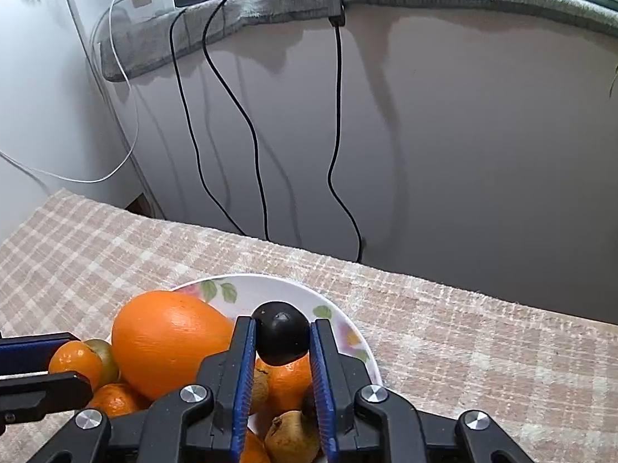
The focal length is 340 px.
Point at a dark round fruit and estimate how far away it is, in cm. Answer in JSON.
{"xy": [283, 328], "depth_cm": 12.0}
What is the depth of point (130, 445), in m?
0.063
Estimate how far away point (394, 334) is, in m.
0.204
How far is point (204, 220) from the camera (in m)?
0.645
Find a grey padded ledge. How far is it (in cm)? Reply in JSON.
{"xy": [142, 45], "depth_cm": 40.6}
